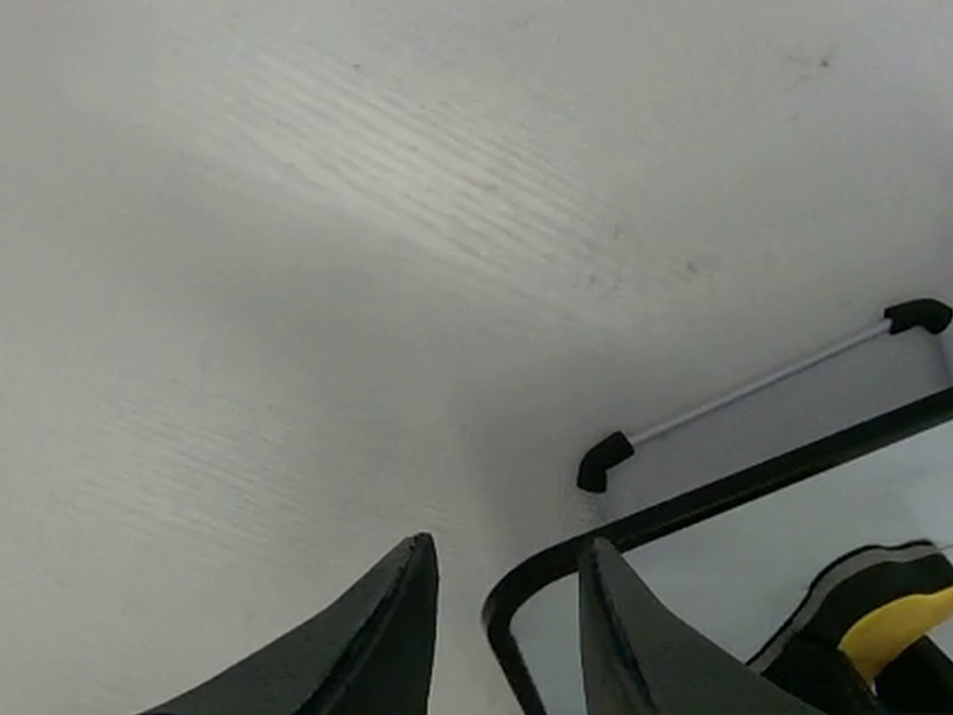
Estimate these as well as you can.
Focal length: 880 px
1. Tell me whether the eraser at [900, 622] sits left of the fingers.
no
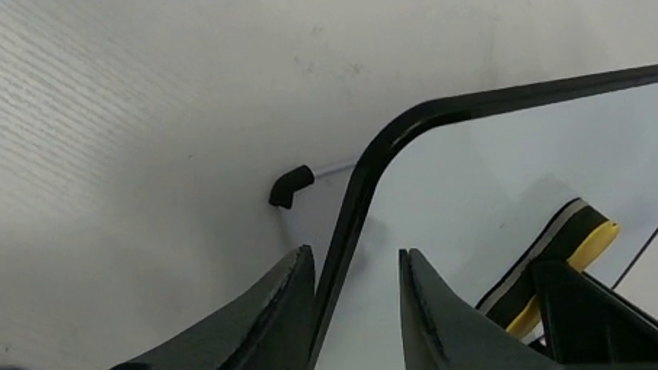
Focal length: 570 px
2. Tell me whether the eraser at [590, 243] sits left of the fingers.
no
